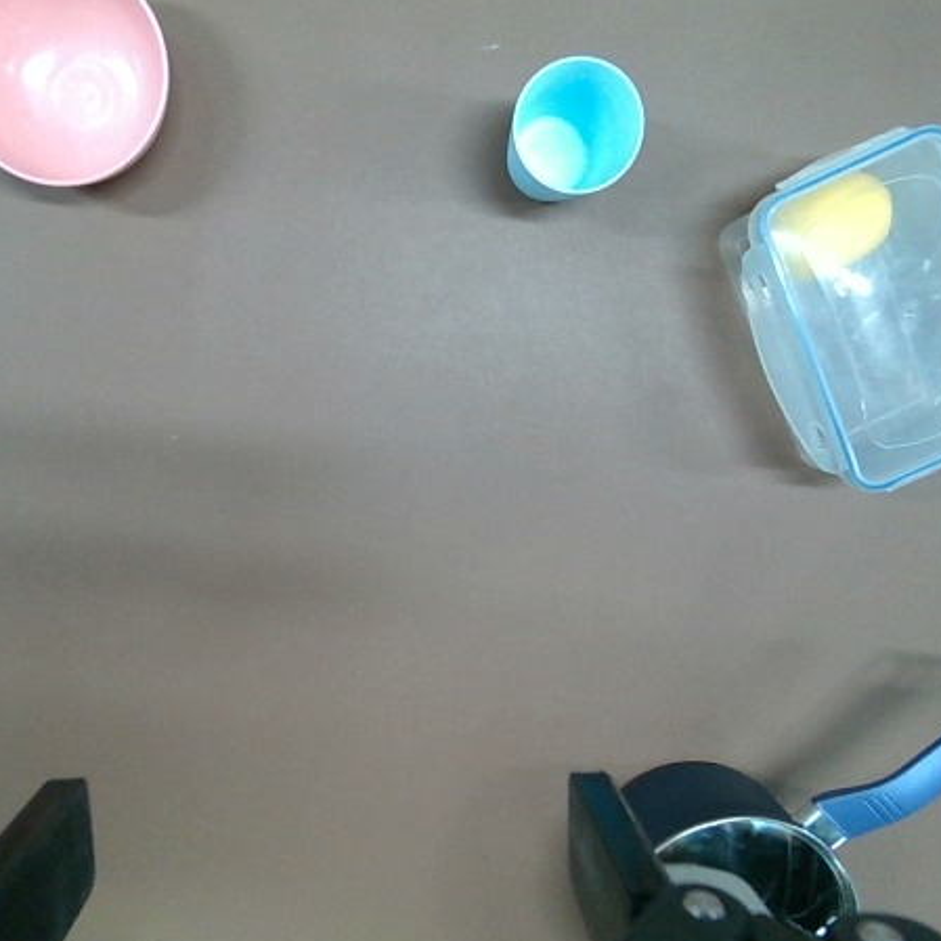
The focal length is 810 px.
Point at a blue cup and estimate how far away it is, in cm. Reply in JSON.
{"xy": [579, 120], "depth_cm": 52.8}
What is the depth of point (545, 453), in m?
0.578
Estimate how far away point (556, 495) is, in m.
0.583
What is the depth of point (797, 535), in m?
0.592
